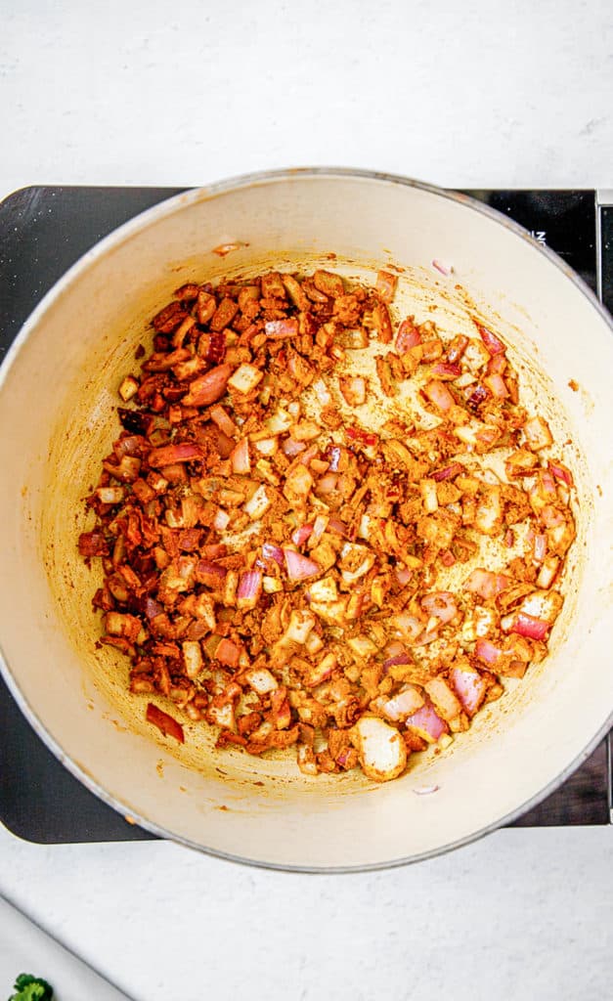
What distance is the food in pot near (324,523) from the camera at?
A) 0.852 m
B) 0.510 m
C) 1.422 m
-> B) 0.510 m
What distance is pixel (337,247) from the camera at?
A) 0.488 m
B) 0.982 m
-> A) 0.488 m
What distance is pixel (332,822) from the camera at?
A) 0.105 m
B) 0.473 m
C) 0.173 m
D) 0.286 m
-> B) 0.473 m
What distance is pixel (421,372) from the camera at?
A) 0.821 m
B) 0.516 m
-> B) 0.516 m
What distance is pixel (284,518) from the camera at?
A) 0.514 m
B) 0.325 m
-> A) 0.514 m
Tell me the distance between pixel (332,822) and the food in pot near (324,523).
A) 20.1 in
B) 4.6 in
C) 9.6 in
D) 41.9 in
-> B) 4.6 in
